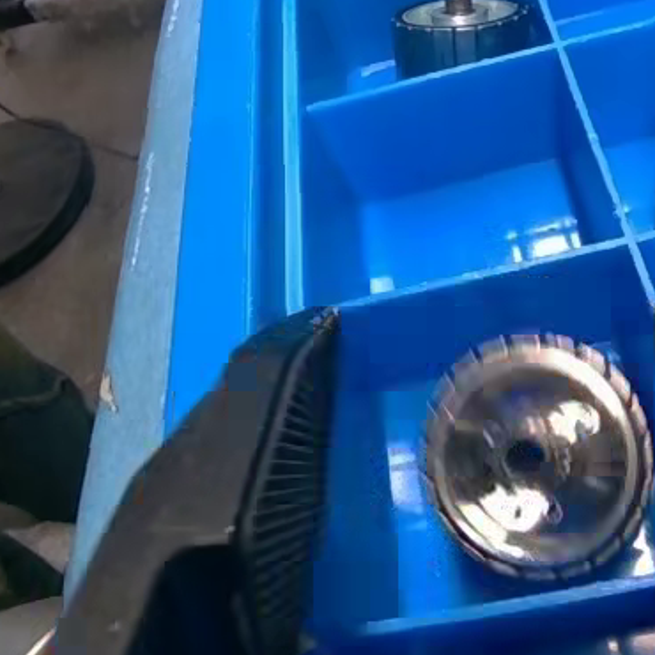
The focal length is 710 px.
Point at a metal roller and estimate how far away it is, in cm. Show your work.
Location: (539, 462)
Edges: (537, 337), (537, 579)
Span in pixels = 579 - 337 = 242 px
Physical span ~ 3.7 cm
Depth = focal length * physical span / span in pixels = 710 * 3.7 / 242 = 10.9 cm
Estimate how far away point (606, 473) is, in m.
0.11
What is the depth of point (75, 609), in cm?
5.7
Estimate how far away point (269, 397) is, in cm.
7.4
